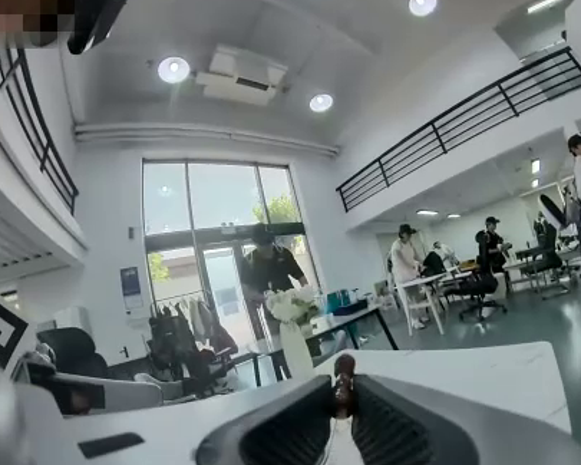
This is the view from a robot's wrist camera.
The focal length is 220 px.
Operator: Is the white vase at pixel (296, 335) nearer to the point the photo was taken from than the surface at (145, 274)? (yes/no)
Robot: Yes
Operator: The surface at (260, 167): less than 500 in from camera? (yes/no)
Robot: Yes
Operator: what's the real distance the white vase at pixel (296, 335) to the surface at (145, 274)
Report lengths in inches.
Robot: 150.6 in
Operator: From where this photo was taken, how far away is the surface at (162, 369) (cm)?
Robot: 287.3 cm
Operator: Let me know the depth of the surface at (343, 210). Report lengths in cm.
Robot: 604.6 cm
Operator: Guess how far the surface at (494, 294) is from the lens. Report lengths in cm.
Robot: 228.4 cm
